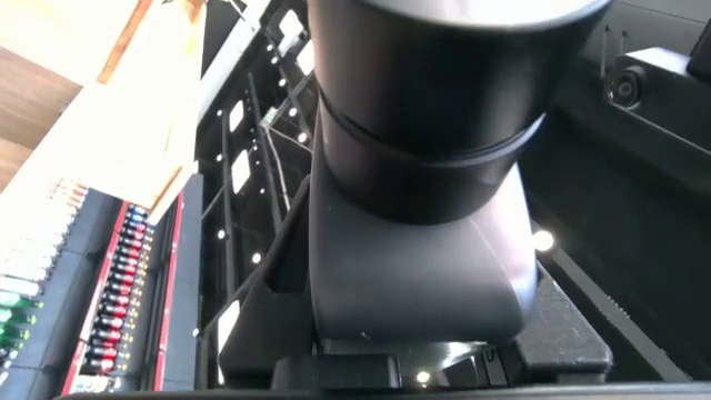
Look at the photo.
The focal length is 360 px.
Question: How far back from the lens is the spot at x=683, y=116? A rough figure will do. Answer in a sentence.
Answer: The spot at x=683, y=116 appears at a camera distance of 17 cm.

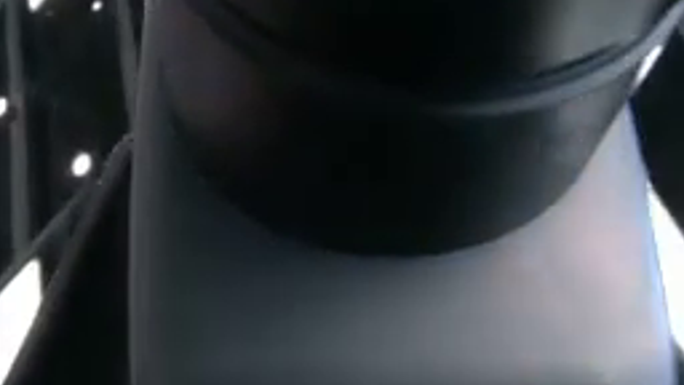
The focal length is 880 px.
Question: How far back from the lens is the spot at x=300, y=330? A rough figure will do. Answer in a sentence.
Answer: The spot at x=300, y=330 appears at a camera distance of 7 cm.

